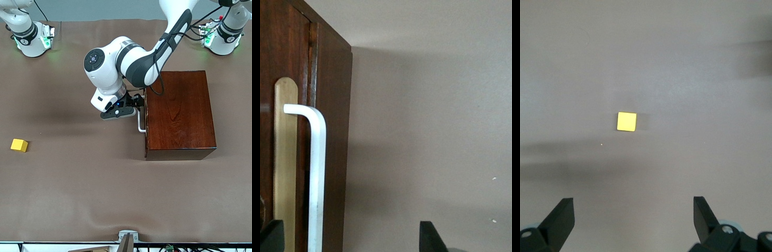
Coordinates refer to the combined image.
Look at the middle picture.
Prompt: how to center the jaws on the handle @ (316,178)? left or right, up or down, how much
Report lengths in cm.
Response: 2.8 cm left / 3.5 cm up

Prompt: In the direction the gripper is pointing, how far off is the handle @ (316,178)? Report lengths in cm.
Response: 1.8 cm

